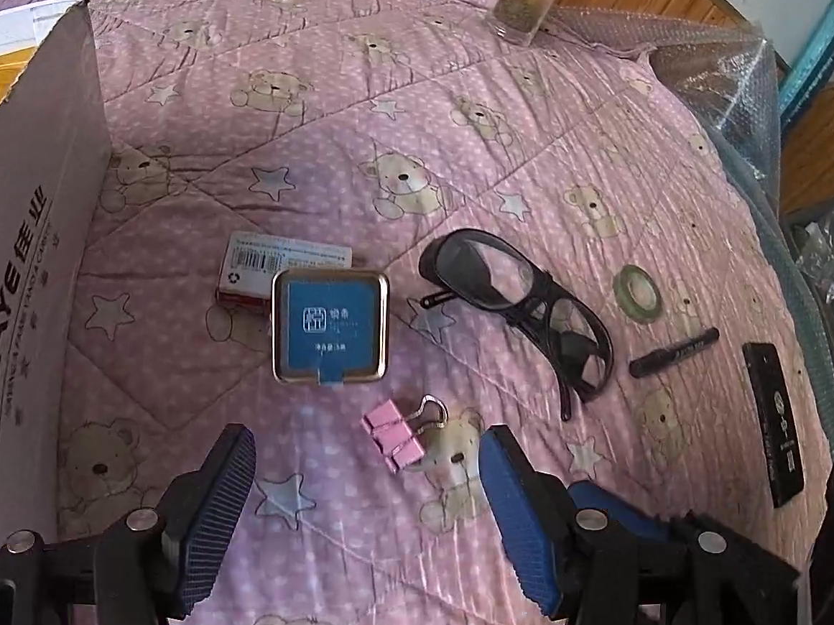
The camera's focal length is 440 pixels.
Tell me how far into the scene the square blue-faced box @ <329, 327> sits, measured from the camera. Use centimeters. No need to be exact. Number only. 18
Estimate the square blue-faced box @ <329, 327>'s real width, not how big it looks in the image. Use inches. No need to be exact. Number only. 2
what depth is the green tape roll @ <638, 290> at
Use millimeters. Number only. 303
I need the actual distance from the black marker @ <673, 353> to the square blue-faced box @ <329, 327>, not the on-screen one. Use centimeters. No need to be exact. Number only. 27
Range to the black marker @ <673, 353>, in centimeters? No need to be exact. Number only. 28
